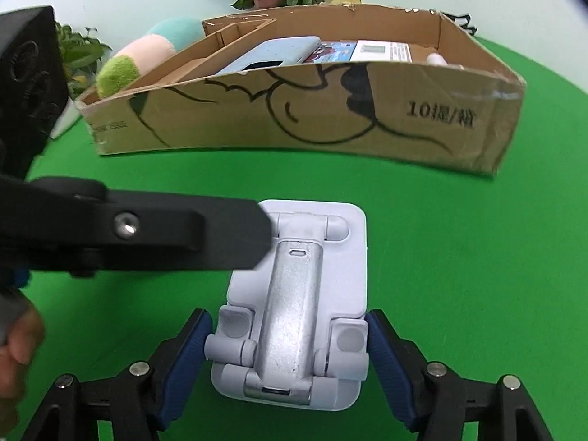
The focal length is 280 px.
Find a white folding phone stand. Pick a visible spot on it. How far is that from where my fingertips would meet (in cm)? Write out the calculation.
Where the fingertips would meet: at (289, 316), depth ≈ 12.9 cm
White folding phone stand: at (288, 341), depth ≈ 9.5 cm
Forward = object depth - fingertip depth = 9.5 - 12.9 = -3.4 cm
Right of the fingertips ≈ -0.1 cm
Down from the fingertips ≈ 0.0 cm
Total distance = √(forward² + right² + down²) = √((-3.4)² + (-0.1)² + 0.0²) = 3.4 cm
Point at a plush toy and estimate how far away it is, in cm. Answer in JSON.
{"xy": [172, 35], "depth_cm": 25.2}
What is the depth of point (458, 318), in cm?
11.1
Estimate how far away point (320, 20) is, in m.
0.353
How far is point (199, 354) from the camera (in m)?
0.094
